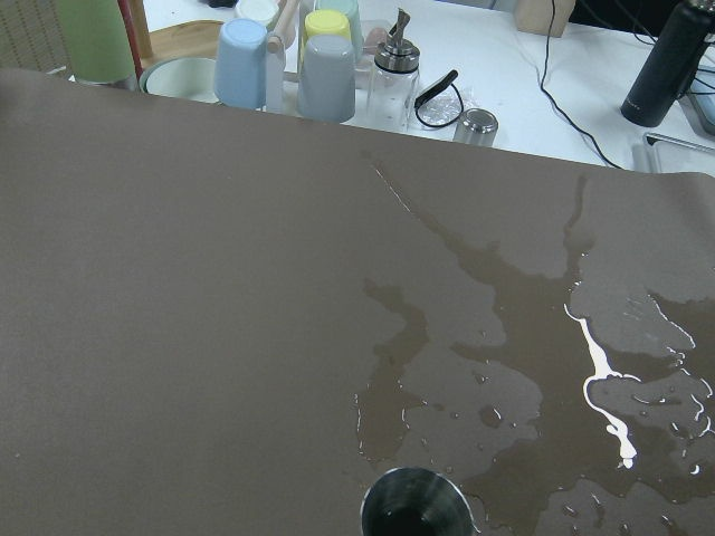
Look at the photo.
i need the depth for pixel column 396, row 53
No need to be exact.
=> About 584mm.
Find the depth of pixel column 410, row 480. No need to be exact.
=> About 225mm.
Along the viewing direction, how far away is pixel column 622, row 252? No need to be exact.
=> About 502mm.
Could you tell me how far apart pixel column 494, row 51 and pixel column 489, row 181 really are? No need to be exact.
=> About 560mm.
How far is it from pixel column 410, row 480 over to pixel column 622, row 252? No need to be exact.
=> About 377mm.
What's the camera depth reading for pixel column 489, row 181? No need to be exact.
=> About 550mm.
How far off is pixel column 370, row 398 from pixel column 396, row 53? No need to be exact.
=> About 400mm.
